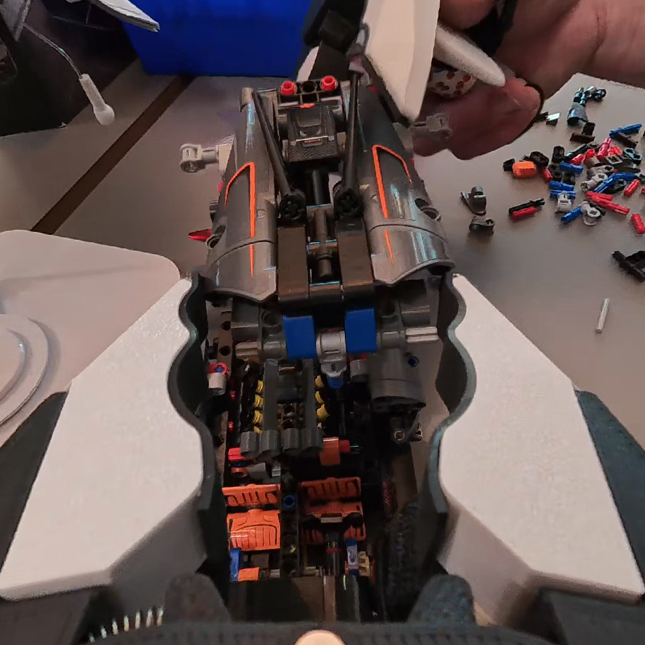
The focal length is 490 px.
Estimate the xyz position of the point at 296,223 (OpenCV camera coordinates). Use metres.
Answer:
(-0.007, -0.028, 0.140)

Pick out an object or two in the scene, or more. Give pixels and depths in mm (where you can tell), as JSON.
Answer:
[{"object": "lego car", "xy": [308, 425]}, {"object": "blue bin", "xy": [221, 11], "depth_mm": 419}]

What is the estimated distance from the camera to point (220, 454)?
21.5 centimetres

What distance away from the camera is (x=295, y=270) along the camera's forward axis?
0.129 meters

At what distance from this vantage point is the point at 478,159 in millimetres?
365

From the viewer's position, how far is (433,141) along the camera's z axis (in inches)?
8.86

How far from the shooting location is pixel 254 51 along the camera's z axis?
44.5 cm

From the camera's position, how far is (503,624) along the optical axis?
66mm

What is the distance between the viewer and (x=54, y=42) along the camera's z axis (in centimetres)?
40.9

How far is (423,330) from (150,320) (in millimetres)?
70

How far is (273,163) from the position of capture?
0.147 meters

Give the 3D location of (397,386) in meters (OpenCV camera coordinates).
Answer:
(0.031, 0.027, 0.202)
